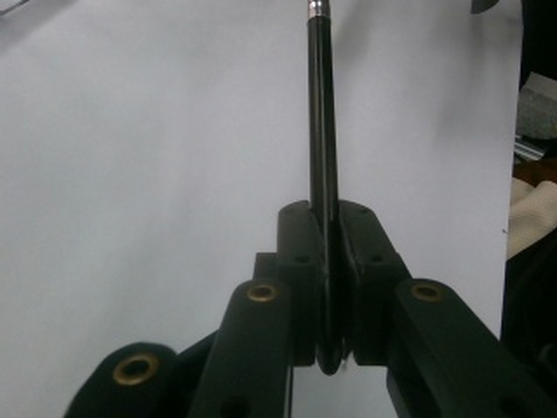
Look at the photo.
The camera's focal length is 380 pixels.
How far off is the surface at <340, 232> from whoever took this picture in mm? Tell me briefly. The depth of the surface at <340, 232> is 98 mm.
At what distance from the camera does the surface at <119, 112> appear in mm? Tell me briefly. The z-distance from the camera to the surface at <119, 112> is 204 mm.
Looking at this photo, is the surface at <44, 183> farther from the camera than the surface at <173, 382>? Yes
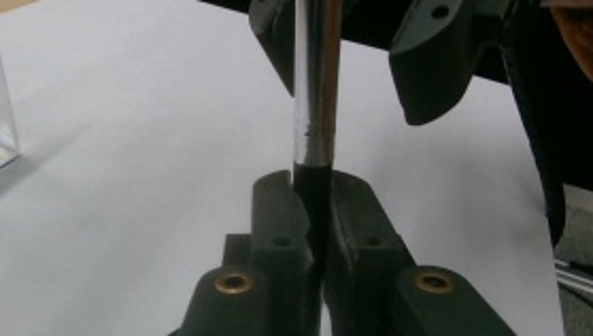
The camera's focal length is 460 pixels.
How far off is the surface at <105, 332> from whoever took this picture in mm? Tell me briefly. The depth of the surface at <105, 332> is 190 mm.
At what distance from the camera does the surface at <160, 71> appear in mm? Tell me briefly. The z-distance from the camera to the surface at <160, 71> is 383 mm.
Looking at this photo, is the surface at <124, 158> farther from the camera than the surface at <277, 98>? No
